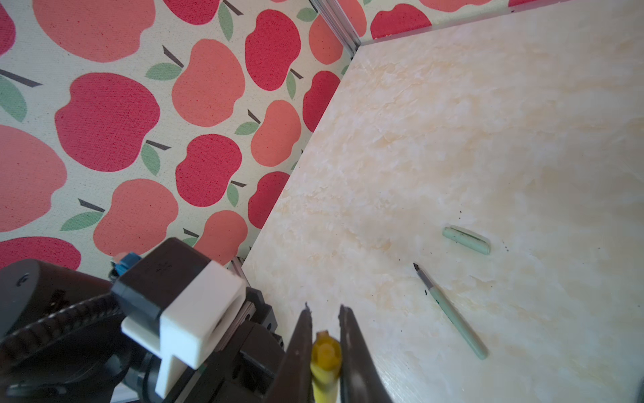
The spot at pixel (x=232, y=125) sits 59 centimetres from the camera.
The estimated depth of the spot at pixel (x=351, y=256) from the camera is 42 centimetres.
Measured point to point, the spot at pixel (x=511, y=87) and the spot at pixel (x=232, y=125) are 58 centimetres apart.
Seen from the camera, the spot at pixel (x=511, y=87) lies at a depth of 34 centimetres.
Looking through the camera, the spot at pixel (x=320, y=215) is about 51 centimetres away.
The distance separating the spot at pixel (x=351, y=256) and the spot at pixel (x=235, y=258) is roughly 43 centimetres.
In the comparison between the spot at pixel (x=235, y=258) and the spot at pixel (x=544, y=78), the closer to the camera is the spot at pixel (x=544, y=78).
